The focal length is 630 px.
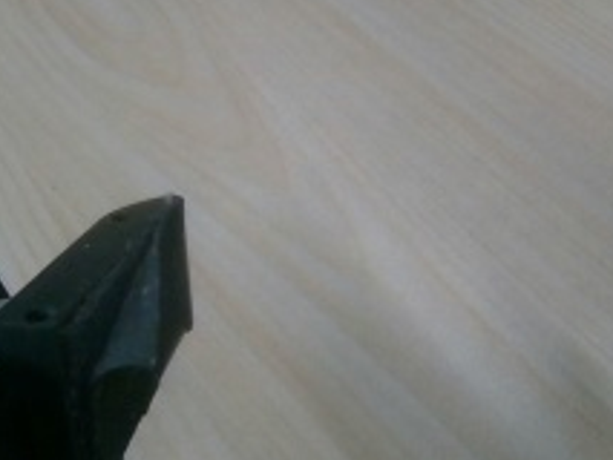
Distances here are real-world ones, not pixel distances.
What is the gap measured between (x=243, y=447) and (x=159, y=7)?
0.426 ft

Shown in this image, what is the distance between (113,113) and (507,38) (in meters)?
0.110

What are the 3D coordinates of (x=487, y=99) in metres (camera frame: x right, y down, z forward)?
(0.047, -0.034, 0.157)

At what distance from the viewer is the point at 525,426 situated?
12.3cm

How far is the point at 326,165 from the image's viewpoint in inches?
6.14

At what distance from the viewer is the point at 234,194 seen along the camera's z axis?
0.513 ft

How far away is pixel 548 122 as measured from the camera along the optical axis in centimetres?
15.2

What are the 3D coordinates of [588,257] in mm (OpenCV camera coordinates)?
(63, 6, 135)

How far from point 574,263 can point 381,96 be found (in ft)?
0.212

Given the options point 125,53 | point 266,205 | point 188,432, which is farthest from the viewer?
point 125,53

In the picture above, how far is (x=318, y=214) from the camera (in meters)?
0.150

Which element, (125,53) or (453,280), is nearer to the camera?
(453,280)

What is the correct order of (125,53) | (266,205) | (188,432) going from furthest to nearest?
(125,53), (266,205), (188,432)

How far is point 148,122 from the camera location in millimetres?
171

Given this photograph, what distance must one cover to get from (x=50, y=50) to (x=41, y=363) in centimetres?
14.6

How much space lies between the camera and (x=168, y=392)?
0.137 metres

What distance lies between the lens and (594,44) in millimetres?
159

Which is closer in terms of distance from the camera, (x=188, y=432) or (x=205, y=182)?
(x=188, y=432)

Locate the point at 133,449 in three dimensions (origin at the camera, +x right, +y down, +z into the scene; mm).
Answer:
(-34, 44, 133)

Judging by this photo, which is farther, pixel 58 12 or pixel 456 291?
pixel 58 12

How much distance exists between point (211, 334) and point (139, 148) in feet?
0.184

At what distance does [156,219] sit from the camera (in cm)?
9.0
